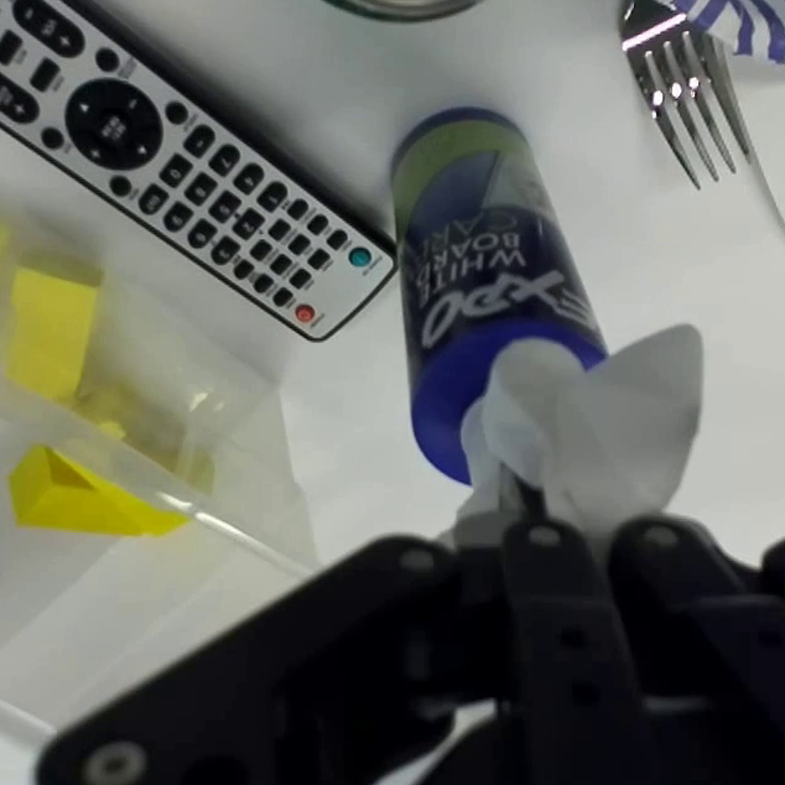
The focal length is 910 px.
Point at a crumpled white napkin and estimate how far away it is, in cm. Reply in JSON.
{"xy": [628, 424], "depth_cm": 15.5}
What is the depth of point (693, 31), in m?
0.286
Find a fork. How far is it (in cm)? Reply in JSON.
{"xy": [687, 97], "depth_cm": 29.8}
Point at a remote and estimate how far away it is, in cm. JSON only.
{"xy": [114, 134], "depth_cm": 28.6}
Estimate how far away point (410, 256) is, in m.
0.257
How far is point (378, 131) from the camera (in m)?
0.310
